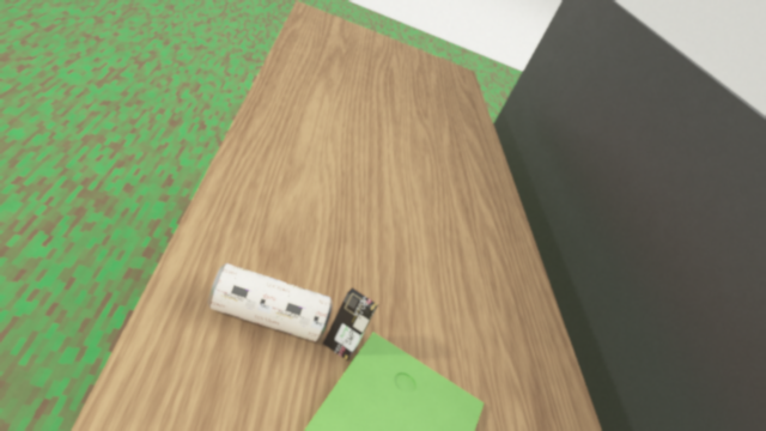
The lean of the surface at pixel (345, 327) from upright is 0 deg.
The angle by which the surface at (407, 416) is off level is 0 deg.
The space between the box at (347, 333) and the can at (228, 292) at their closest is 0.005 metres.
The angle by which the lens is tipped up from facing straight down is 58 deg.
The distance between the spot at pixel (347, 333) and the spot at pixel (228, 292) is 0.141 metres.
